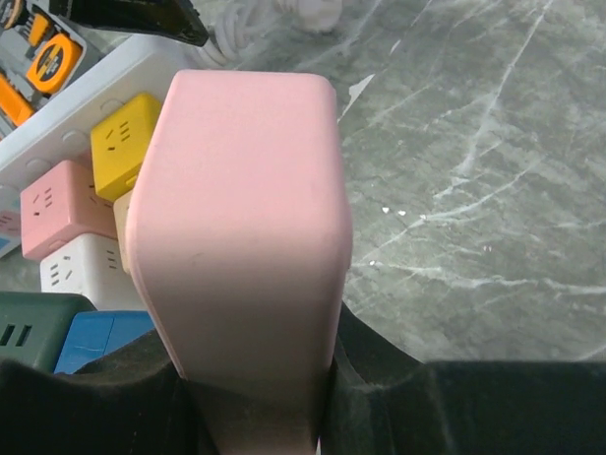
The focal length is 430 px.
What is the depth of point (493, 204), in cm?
25.1
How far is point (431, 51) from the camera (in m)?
0.285
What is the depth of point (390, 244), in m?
0.272
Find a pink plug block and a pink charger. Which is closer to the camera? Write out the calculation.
Pink plug block: at (65, 212), depth ≈ 30.9 cm
Pink charger: at (239, 227), depth ≈ 5.3 cm
Depths: 5.3 < 30.9
Answer: pink charger
